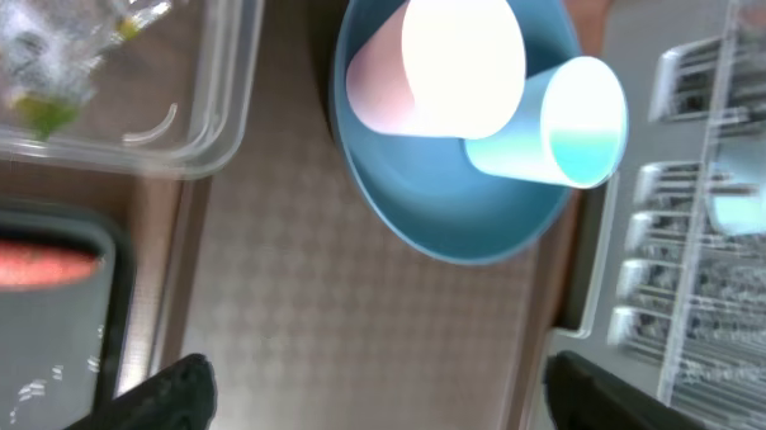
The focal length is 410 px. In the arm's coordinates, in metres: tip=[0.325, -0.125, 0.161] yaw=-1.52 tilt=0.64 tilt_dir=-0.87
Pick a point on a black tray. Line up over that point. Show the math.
Black tray: at (46, 334)
Spot straight below the gripper: (229, 266)
Error right in the picture ≈ -0.085 m
Error up in the picture ≈ -0.026 m
Picture right, in the arm's axes = (cos(yaw), sin(yaw)) = (cos(-1.52), sin(-1.52)) = (0.051, -0.999)
Picture up, in the arm's axes = (-sin(yaw), cos(yaw)) = (0.999, 0.051)
Move = error right · picture right + error up · picture up = -0.085 · (0.051, -0.999) + (-0.026) · (0.999, 0.051) = (-0.030, 0.084) m
New position = tip + move = (0.325, -0.125) + (-0.030, 0.084) = (0.295, -0.041) m
Distance to move = √((-0.030)² + 0.084²) = 0.089 m
Lined up already (within 0.02 m)? 0.089 ≥ 0.02, so no
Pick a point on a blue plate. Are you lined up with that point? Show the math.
Blue plate: at (466, 215)
Spot straight below the gripper: (229, 266)
Error right in the picture ≈ 0.164 m
Error up in the picture ≈ 0.028 m
Picture right, in the arm's axes = (cos(yaw), sin(yaw)) = (cos(-1.52), sin(-1.52)) = (0.051, -0.999)
Picture up, in the arm's axes = (-sin(yaw), cos(yaw)) = (0.999, 0.051)
Move = error right · picture right + error up · picture up = 0.164 · (0.051, -0.999) + 0.028 · (0.999, 0.051) = (0.036, -0.162) m
New position = tip + move = (0.325, -0.125) + (0.036, -0.162) = (0.361, -0.287) m
Distance to move = √(0.036² + (-0.162)²) = 0.166 m
Lined up (within 0.02 m)? 0.166 ≥ 0.02, so no
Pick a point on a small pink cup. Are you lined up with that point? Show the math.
Small pink cup: at (438, 69)
Spot straight below the gripper: (229, 266)
Error right in the picture ≈ 0.079 m
Error up in the picture ≈ 0.100 m
Picture right, in the arm's axes = (cos(yaw), sin(yaw)) = (cos(-1.52), sin(-1.52)) = (0.051, -0.999)
Picture up, in the arm's axes = (-sin(yaw), cos(yaw)) = (0.999, 0.051)
Move = error right · picture right + error up · picture up = 0.079 · (0.051, -0.999) + 0.100 · (0.999, 0.051) = (0.104, -0.074) m
New position = tip + move = (0.325, -0.125) + (0.104, -0.074) = (0.429, -0.199) m
Distance to move = √(0.104² + (-0.074)²) = 0.128 m
Lined up (within 0.02 m)? 0.128 ≥ 0.02, so no
